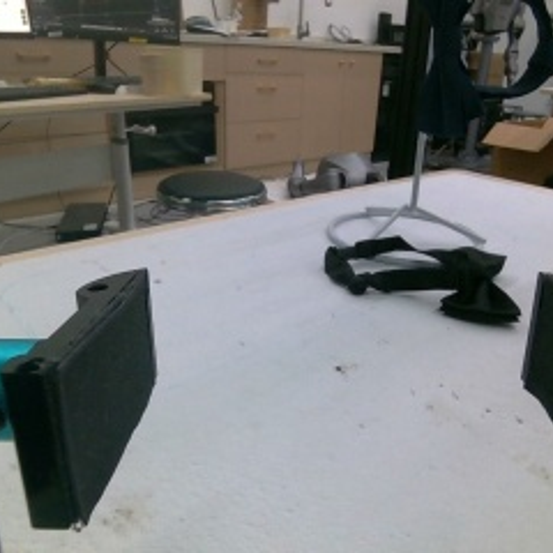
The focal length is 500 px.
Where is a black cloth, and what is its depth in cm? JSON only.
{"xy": [482, 305], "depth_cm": 31.3}
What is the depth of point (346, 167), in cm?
251.2
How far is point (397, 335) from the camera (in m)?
0.296
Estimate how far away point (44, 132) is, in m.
2.278
